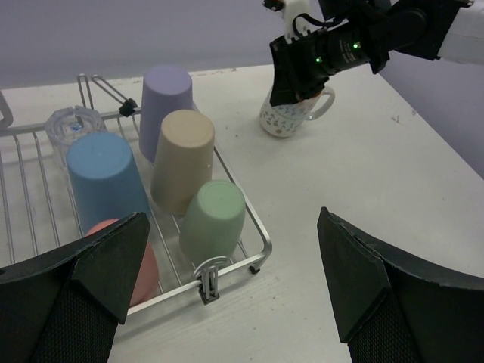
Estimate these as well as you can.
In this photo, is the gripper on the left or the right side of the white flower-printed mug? Left.
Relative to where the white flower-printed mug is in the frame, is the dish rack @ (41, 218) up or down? Down.
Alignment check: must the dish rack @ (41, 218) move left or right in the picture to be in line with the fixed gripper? Right.
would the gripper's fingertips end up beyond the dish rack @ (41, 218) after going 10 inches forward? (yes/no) Yes.
